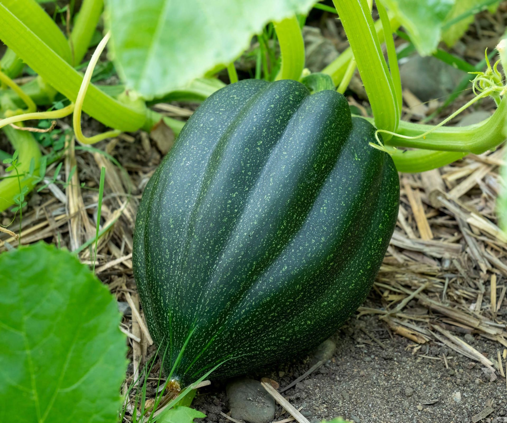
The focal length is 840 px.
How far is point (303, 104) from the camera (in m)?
0.40
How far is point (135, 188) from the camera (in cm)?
51.1
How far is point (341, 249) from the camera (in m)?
0.38
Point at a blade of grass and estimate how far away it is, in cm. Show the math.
Pixel: (98, 211)
Edge pixels: (93, 270), (102, 166)
Size in pixels = √((102 - 93)² + (270 - 166)²) = 104 px
Actual size ≈ 5.0 cm
Distance = focal length · actual size / size in pixels = 840 · 5.0 / 104 = 40.4 cm
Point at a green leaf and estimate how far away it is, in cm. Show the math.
Pixel: (180, 415)
Edge pixels: (158, 417), (205, 414)
Size in pixels = √((205 - 158)² + (417 - 414)²) = 47 px
Actual size ≈ 1.9 cm
Distance = focal length · actual size / size in pixels = 840 · 1.9 / 47 = 34.0 cm
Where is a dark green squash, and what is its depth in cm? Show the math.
Pixel: (262, 227)
Edge pixels: (176, 379), (336, 92)
Size in pixels = √((336 - 176)² + (379 - 92)²) = 329 px
Actual size ≈ 14.6 cm
Distance = focal length · actual size / size in pixels = 840 · 14.6 / 329 = 37.3 cm
